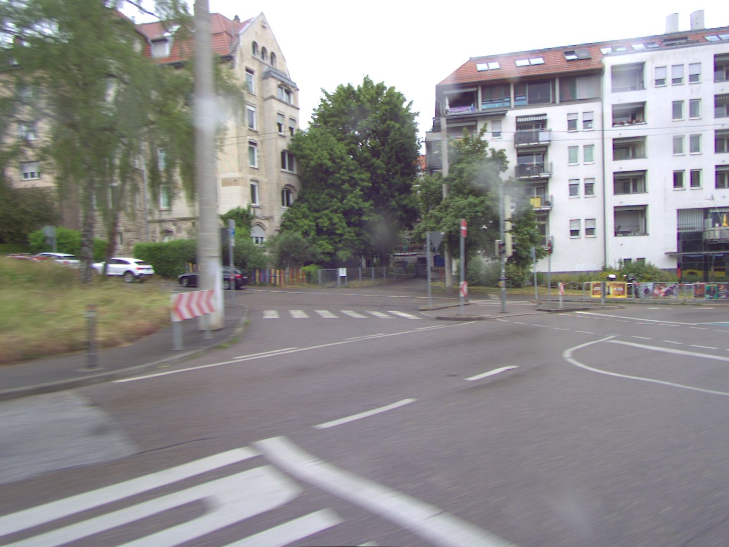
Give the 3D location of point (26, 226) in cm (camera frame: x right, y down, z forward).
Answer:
(-2748, -366, 3566)

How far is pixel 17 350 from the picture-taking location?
6.84 m

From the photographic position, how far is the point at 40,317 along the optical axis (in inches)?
305

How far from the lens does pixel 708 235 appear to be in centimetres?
3762

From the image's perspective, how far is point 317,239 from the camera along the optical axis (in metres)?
39.9

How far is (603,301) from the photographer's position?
21.4m

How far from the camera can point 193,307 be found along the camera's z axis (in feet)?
29.2

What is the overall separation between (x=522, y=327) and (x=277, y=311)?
25.1 feet

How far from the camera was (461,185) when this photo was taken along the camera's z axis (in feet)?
109

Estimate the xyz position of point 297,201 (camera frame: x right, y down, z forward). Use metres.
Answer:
(-6.40, -6.59, 42.34)

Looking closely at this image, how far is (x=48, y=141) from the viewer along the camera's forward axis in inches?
488

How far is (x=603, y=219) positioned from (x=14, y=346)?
42.2m

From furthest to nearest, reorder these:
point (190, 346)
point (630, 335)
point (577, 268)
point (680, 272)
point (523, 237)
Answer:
point (680, 272) → point (577, 268) → point (523, 237) → point (630, 335) → point (190, 346)

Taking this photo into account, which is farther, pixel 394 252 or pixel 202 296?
pixel 394 252

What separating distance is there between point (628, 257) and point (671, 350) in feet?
113

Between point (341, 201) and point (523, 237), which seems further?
point (341, 201)

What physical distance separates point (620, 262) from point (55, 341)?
40.9 metres

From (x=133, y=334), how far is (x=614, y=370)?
8.61 metres

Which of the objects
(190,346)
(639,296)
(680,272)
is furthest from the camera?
(680,272)

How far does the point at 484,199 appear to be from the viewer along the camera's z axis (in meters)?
26.7

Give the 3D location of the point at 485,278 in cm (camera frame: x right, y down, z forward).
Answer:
(1036, 44, 3876)

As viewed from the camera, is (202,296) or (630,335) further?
(630,335)

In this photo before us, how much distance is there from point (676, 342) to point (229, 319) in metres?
10.2
